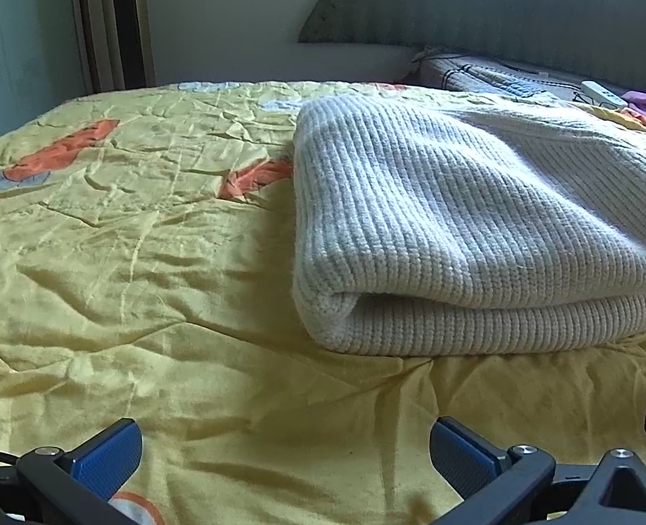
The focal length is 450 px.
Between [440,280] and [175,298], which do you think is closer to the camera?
[440,280]

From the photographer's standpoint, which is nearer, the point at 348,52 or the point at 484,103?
the point at 484,103

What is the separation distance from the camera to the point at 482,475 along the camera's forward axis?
99mm

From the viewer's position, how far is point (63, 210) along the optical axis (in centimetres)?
31.9

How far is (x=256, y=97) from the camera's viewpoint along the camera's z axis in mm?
610

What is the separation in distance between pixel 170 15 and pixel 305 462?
1.493 meters

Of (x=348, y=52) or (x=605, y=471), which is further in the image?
(x=348, y=52)

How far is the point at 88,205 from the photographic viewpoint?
1.063 feet

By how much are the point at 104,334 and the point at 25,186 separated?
0.850 feet

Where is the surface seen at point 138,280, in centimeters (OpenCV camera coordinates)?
(-10.7, 0.9, 24.5)

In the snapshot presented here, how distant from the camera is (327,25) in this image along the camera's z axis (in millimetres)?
1322

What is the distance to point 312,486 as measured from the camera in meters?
0.148

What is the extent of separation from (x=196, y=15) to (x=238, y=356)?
1416 mm

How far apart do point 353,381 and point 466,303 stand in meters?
0.059

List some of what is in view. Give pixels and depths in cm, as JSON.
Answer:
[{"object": "cream ribbed knit garment", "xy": [483, 223], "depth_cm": 20.2}, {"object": "yellow bedspread", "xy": [83, 277], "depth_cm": 24.2}]

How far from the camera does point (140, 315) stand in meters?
0.218

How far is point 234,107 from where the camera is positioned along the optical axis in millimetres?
558

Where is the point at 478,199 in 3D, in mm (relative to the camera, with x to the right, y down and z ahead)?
(77, -32, 211)
